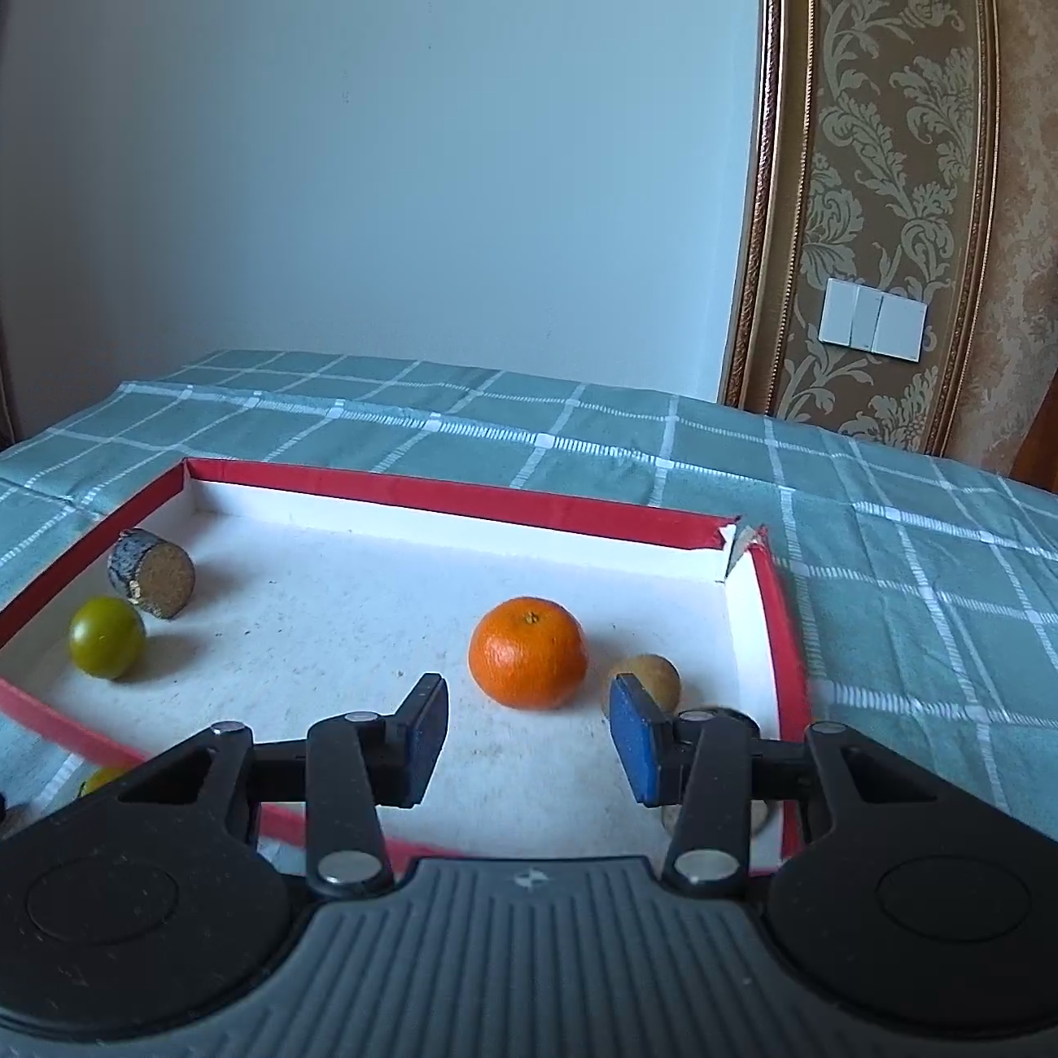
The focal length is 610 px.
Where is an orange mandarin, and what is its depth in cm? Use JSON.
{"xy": [528, 652], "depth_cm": 21.1}
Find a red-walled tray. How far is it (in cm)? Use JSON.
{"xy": [406, 491], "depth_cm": 31.3}
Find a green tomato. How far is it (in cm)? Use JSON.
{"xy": [107, 637], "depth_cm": 19.9}
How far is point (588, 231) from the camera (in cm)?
73.8
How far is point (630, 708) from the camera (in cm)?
10.9
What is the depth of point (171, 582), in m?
0.246
